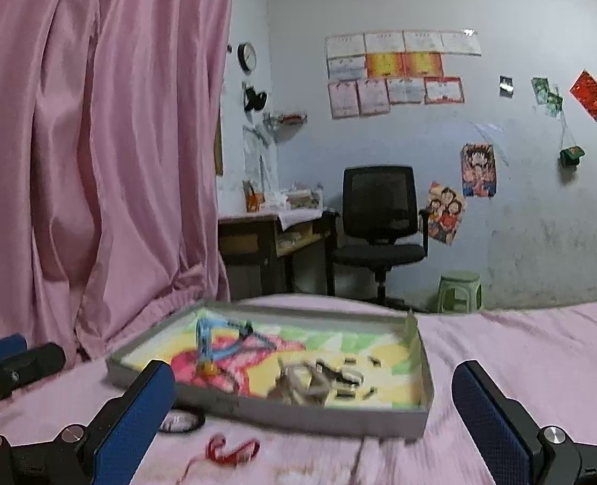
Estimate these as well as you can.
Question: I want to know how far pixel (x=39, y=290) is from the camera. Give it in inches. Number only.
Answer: 17.5

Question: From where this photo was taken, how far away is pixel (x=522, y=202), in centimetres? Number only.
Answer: 184.8

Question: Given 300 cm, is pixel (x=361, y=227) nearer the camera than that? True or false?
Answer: true

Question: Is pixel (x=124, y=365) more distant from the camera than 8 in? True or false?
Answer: true

